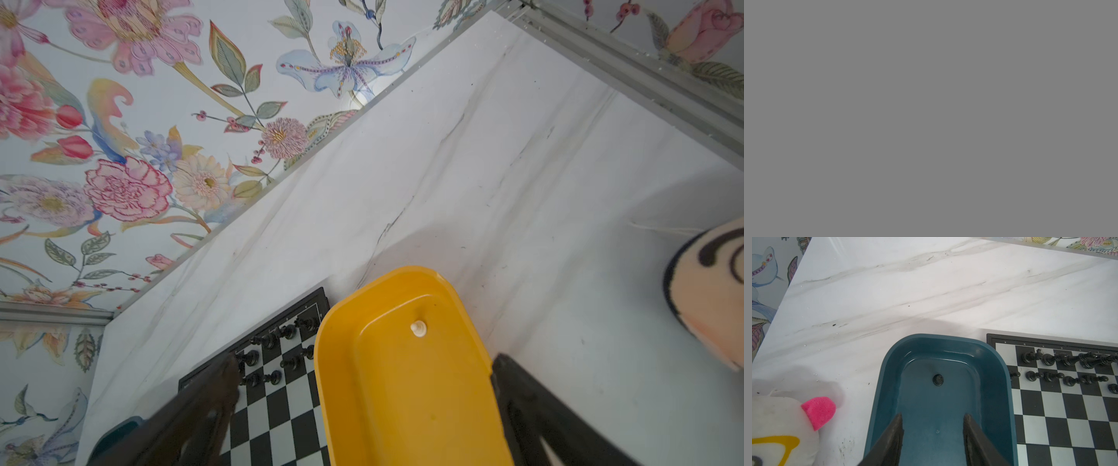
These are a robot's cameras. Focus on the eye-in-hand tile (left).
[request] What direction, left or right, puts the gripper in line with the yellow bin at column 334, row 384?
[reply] left
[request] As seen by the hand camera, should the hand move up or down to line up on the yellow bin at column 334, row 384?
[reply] down
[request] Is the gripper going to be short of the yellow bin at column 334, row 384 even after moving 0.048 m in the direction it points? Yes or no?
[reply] Yes.
